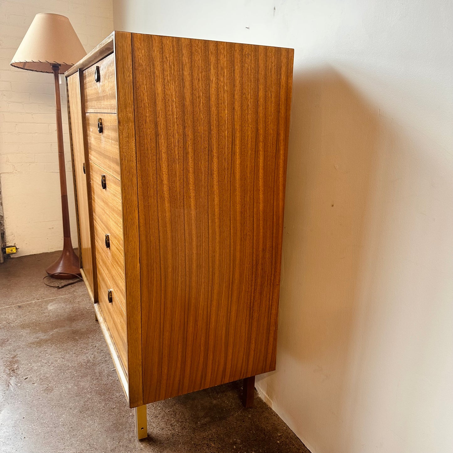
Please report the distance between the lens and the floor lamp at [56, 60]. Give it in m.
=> 2.999 m.
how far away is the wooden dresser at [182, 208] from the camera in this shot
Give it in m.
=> 1.898 m.
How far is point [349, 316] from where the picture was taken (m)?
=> 1.906 m.
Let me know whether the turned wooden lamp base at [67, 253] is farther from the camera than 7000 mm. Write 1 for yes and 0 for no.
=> 0
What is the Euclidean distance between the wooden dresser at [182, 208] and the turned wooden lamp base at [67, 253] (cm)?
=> 164.5 cm.
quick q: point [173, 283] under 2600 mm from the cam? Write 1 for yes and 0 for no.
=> 1
